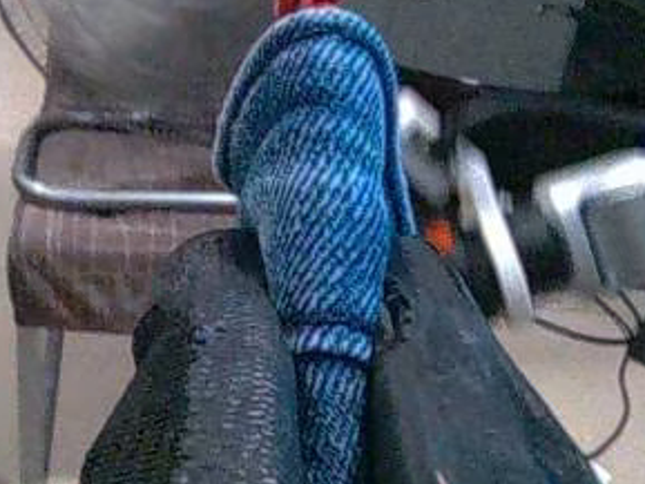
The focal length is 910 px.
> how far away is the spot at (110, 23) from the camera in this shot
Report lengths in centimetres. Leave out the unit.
94.2
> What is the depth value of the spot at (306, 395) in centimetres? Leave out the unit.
7.1
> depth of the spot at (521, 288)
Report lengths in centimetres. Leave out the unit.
39.3
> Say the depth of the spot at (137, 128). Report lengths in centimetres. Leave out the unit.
115.8
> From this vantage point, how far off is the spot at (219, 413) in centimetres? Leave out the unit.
6.3
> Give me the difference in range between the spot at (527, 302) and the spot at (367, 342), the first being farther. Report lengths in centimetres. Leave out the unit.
32.2
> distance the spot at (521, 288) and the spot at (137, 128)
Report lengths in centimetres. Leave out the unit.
84.9
